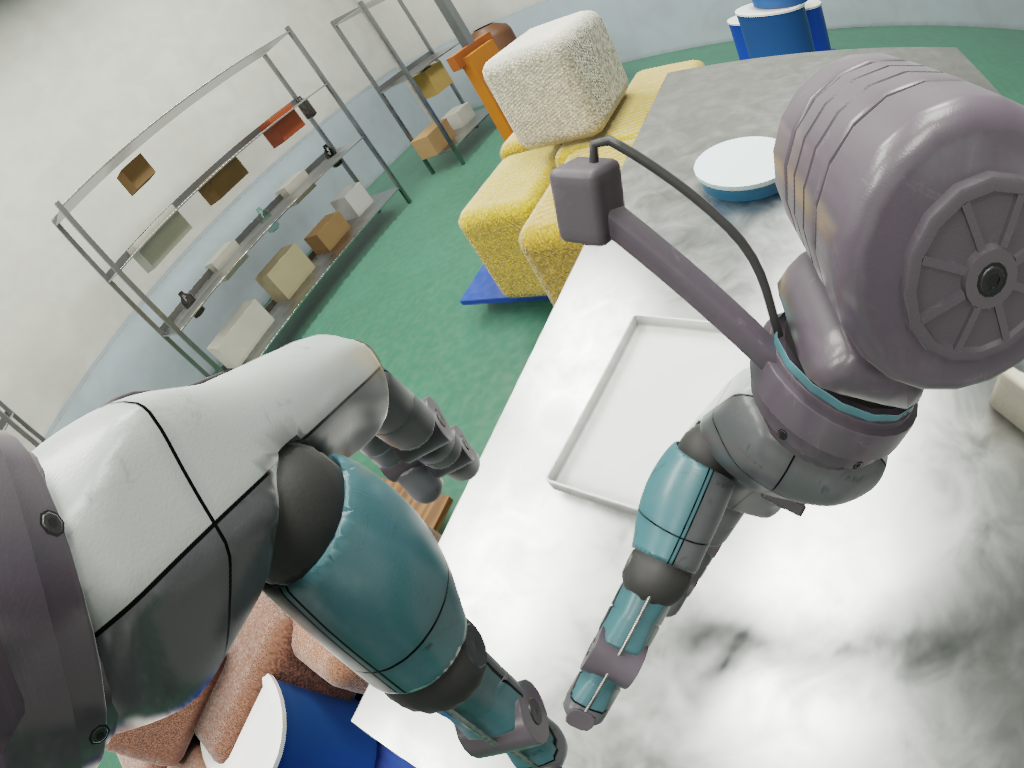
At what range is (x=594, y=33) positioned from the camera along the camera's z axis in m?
1.51

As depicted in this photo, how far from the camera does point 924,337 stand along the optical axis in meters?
0.09

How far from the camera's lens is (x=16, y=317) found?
7.921 ft

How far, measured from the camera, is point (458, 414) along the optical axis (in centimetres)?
204.4

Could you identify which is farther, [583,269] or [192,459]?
[583,269]

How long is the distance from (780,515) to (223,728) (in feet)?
4.33

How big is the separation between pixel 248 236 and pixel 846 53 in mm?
3645

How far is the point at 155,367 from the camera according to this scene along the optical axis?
3435 millimetres

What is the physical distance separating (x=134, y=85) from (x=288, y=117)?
165.4cm

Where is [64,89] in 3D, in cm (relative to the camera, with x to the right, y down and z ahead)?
(-360.0, -236.9, 238.3)

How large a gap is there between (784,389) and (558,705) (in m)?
0.40

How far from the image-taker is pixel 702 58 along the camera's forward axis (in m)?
3.54

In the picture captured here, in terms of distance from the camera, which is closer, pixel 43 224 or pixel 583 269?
pixel 583 269

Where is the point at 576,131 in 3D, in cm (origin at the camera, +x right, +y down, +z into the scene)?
(22.6, -88.3, 159.8)

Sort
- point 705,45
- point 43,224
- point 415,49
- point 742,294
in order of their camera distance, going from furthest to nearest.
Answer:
1. point 415,49
2. point 705,45
3. point 43,224
4. point 742,294

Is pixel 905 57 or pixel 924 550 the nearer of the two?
pixel 924 550

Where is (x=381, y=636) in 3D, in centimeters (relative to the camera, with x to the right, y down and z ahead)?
(-2.7, 5.3, 9.3)

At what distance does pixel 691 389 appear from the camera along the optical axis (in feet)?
1.84

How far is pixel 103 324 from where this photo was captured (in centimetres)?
303.7

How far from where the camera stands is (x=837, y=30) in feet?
9.75

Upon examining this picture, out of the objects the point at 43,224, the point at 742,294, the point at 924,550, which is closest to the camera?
the point at 924,550

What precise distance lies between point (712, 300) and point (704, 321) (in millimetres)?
480

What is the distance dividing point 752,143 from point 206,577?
97.6 cm
